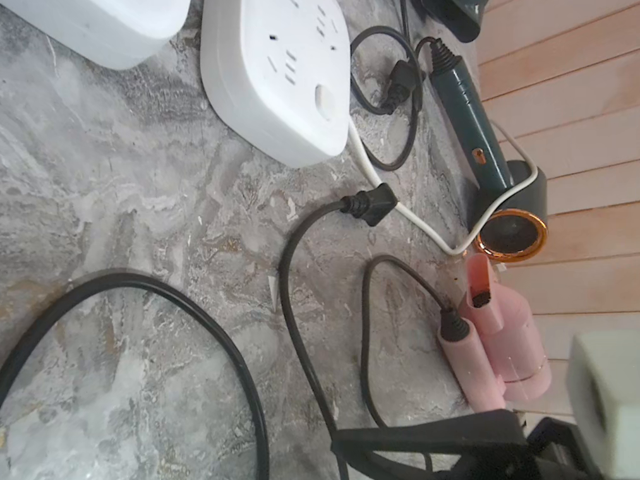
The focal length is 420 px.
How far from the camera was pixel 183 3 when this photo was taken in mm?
156

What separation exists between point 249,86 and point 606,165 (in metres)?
0.653

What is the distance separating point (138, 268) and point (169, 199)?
3.3cm

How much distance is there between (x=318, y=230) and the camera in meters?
0.275

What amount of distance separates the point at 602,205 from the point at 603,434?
2.124 ft

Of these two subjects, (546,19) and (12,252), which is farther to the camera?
(546,19)

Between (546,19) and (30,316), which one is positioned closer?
(30,316)

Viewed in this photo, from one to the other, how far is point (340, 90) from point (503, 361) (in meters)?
0.336

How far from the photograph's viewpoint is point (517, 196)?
554 millimetres

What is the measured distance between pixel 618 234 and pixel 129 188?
70.6 cm

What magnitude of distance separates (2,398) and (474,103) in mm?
507

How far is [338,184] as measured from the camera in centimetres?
30.5

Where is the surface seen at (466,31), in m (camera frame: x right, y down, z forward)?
(0.136, -0.190, 0.481)

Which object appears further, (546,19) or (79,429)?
(546,19)

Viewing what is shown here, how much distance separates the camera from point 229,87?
7.58 inches

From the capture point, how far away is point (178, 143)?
0.603 feet

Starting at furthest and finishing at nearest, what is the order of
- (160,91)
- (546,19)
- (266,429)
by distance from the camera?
(546,19) → (266,429) → (160,91)

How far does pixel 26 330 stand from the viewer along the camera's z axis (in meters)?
0.116

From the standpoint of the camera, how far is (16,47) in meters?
0.127

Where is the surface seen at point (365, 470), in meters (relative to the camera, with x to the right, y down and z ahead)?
(0.020, 0.102, 0.204)

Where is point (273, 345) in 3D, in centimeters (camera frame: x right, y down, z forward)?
(-2.6, 5.3, 22.4)

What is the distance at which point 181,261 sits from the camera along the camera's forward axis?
0.176m

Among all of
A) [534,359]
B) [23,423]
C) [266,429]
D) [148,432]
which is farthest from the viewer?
[534,359]
